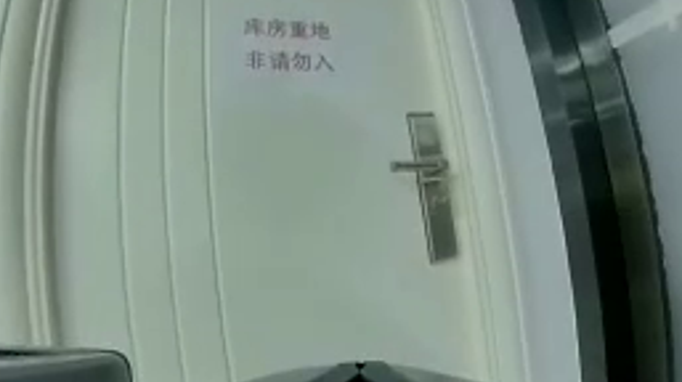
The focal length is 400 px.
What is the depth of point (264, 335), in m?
0.677
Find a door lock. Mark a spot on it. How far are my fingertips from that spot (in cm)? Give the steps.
Where the fingertips would meet: pixel (334, 359), depth ≈ 10.7 cm
Door lock: pixel (423, 187), depth ≈ 85.1 cm
Ahead = object depth - fingertip depth = 85.1 - 10.7 = 74.4 cm
Right of the fingertips ≈ 14.3 cm
Down from the fingertips ≈ -2.0 cm
Straight-line distance = sqrt(ahead^2 + right^2 + down^2) = sqrt(74.4^2 + 14.3^2 + (-2.0)^2) = 75.8 cm
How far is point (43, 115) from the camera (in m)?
0.584
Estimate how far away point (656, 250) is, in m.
0.804
